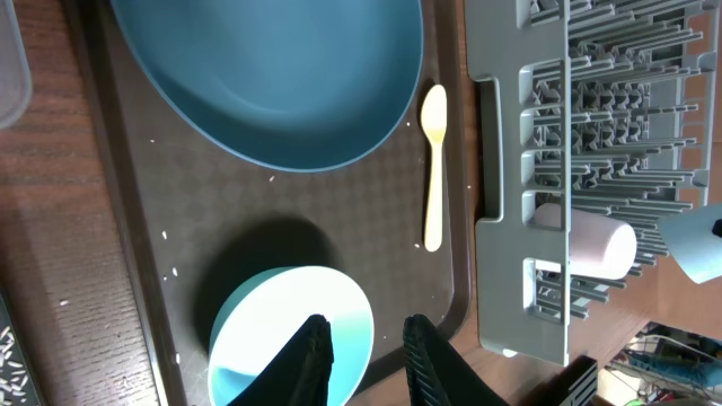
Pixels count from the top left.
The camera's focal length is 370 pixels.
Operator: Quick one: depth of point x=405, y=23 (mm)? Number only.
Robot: 279
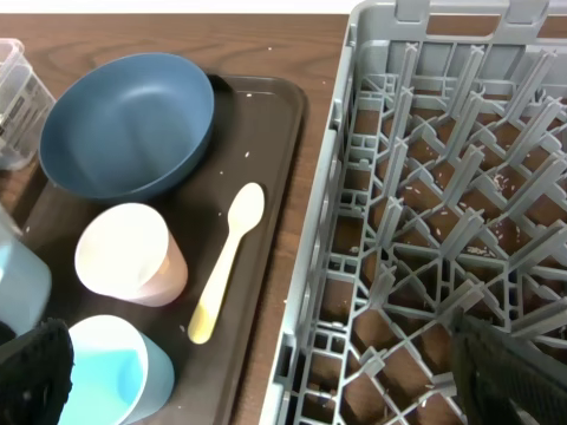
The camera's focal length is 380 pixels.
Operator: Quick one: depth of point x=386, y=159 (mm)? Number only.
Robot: 391
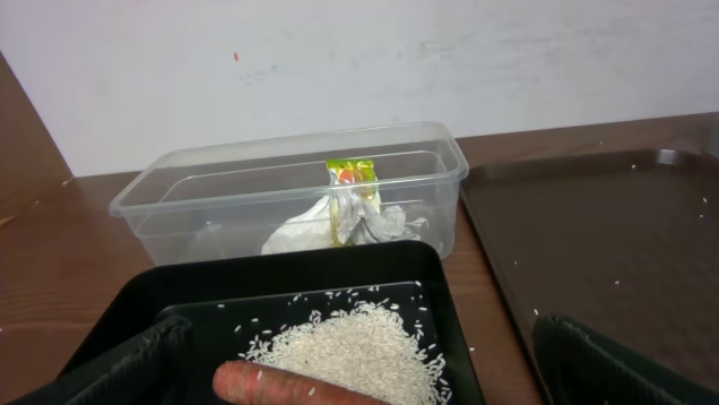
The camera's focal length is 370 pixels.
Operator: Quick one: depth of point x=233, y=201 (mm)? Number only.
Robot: 310
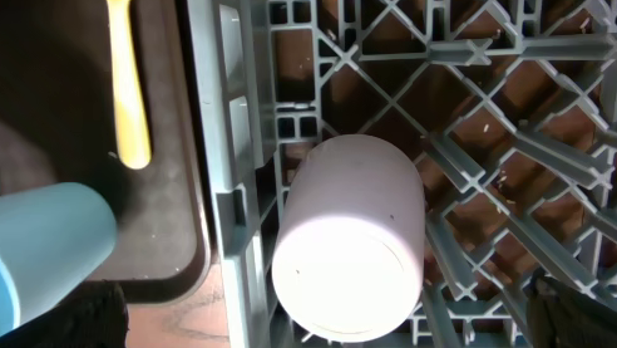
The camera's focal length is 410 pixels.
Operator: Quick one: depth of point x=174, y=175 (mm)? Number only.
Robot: 277
